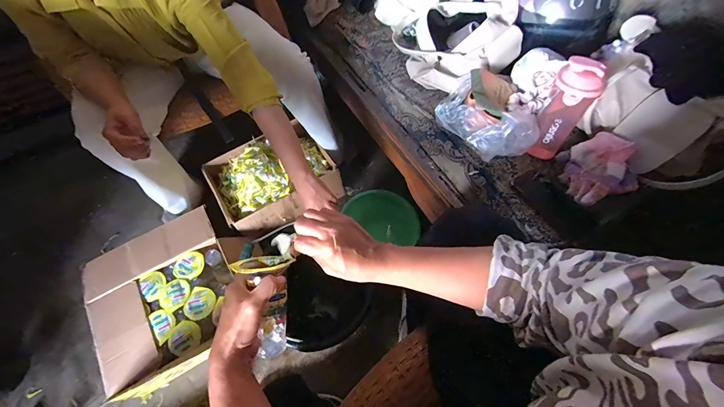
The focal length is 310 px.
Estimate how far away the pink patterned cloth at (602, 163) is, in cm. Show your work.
Edges: (560, 176), (636, 176)
Actual size ≈ 15.0 cm
Size in the image = 636 - 560 = 76 px
Distance = focal length · actual size / size in the image = 310 · 15.0 / 76 = 61.2 cm
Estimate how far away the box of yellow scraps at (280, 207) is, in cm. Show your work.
Edges: (218, 205), (328, 153)
Actual size ≈ 37.4 cm
Size in the image = √((328 - 218)² + (205 - 153)²) = 122 px
Distance = focal length · actual size / size in the image = 310 · 37.4 / 122 = 95.0 cm
